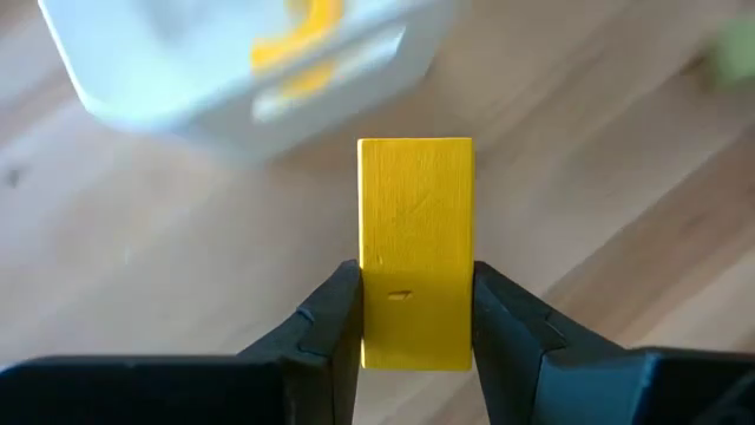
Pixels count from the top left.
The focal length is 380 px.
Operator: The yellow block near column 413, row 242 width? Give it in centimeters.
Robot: 2.8 cm
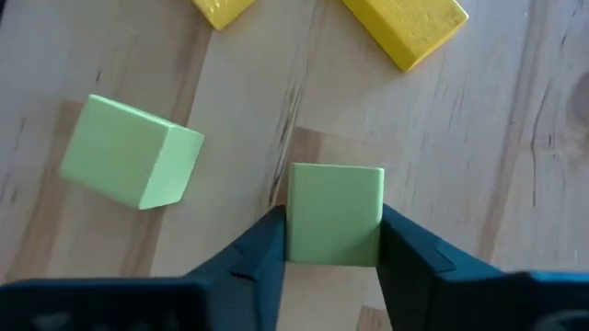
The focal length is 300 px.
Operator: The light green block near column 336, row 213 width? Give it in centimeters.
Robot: 2.9 cm
